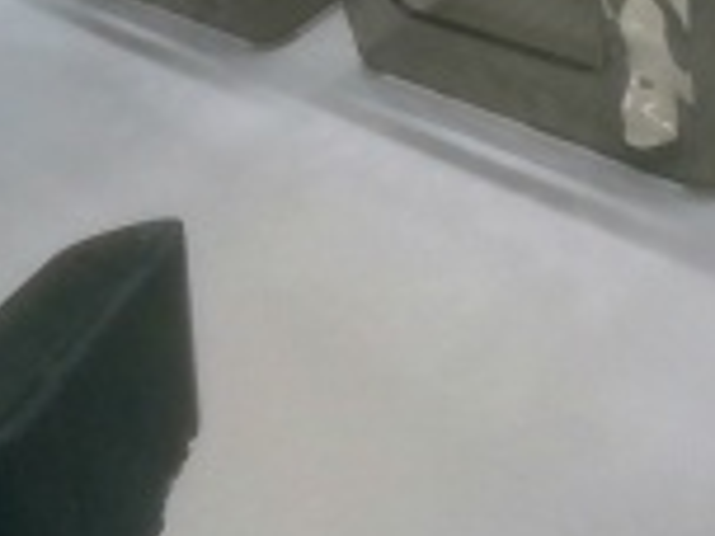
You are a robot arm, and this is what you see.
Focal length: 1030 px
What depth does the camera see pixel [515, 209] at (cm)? 28 centimeters
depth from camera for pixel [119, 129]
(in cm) 37 centimeters
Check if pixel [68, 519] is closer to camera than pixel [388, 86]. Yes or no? yes
